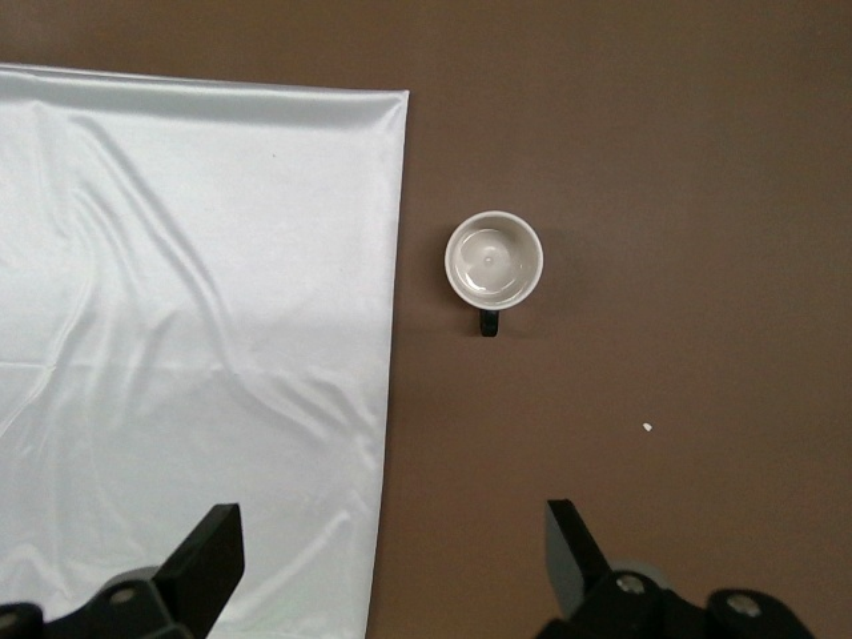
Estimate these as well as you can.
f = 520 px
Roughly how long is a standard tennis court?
A standard tennis court is about 23.77 metres (78 feet) long.
How far past the fingertips, in the pointing direction, is the mug located at 494,260 in millimeters?
423
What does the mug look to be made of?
It looks like glazed ceramic.
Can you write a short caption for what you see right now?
A mug stands beside a shiny white cloth on a brown surface, seen from above.
Horizontal alignment with the mug located at 494,260 requires moving which way, left or right?
right
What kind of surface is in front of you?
A plain brown surface, partly covered by cloth
For the tool to point directly at the mug located at 494,260, does it move up or down in the camera picture?
up
